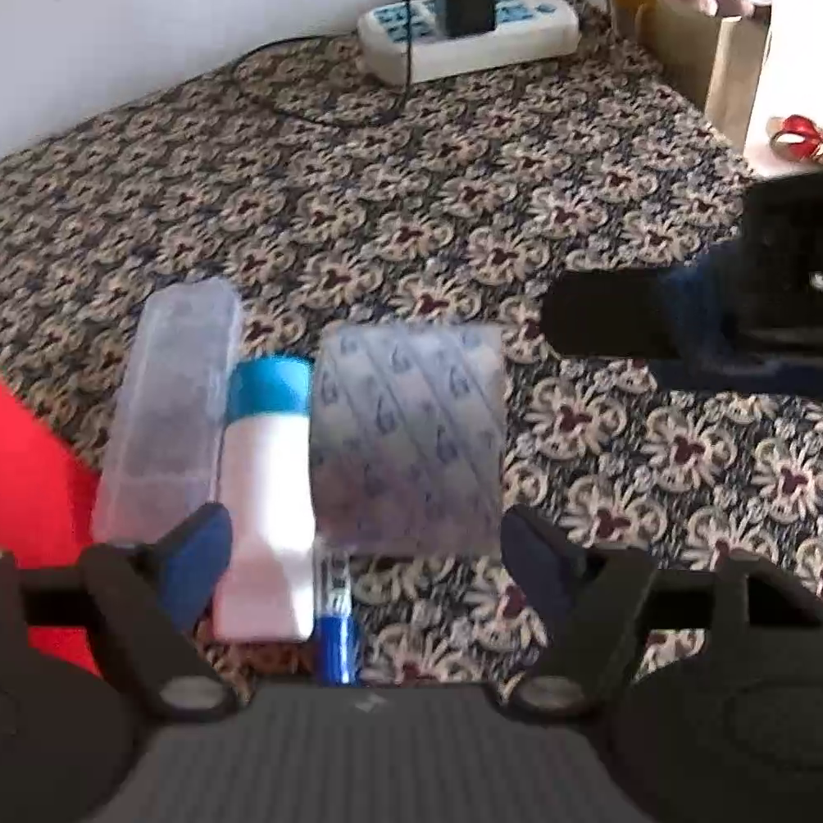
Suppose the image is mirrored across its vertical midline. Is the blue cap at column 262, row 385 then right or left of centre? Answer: right
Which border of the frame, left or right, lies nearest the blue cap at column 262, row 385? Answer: left
